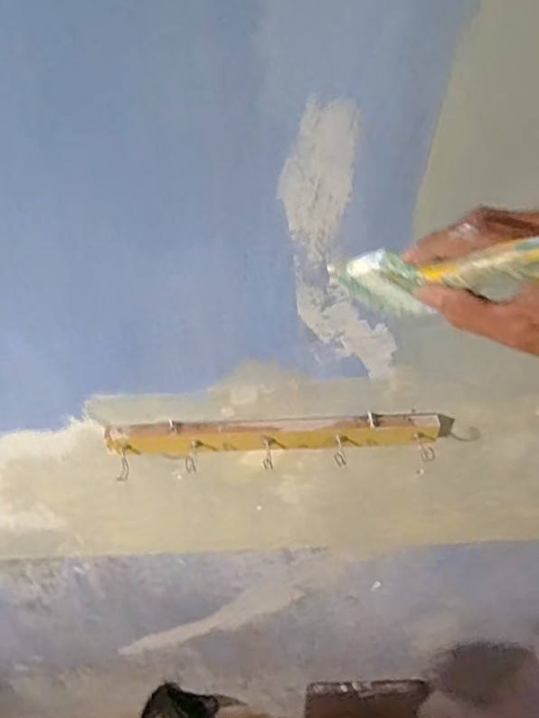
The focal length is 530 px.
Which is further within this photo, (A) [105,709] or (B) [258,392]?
(A) [105,709]

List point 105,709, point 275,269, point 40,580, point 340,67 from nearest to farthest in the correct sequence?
1. point 340,67
2. point 275,269
3. point 40,580
4. point 105,709

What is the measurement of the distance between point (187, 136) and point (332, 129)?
108 mm

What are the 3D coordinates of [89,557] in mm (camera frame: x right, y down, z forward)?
(-300, 331, 890)

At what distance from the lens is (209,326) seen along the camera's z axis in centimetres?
52.3

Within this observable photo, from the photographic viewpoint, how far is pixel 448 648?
4.058ft

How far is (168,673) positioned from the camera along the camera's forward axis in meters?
1.339

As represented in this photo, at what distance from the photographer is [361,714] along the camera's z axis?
6.036ft

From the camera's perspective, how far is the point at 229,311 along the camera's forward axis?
513 mm

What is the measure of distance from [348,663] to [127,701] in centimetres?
81.4

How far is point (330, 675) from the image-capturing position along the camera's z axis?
1.368m

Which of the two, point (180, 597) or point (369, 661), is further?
point (369, 661)

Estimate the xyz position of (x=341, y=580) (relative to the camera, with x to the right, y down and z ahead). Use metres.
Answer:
(0.130, 0.400, 0.964)

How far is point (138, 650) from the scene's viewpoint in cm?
117.6

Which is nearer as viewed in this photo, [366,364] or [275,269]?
[275,269]

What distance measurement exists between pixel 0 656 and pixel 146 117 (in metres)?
1.282

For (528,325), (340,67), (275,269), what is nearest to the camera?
(528,325)

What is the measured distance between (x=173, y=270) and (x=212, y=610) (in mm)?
830

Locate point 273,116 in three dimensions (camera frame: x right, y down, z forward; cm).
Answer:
(0.3, -17.7, 38.9)

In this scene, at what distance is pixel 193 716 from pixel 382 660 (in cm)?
54.5

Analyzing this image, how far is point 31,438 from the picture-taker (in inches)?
26.13

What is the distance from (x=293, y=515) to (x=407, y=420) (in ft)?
0.917

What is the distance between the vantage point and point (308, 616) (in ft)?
3.535
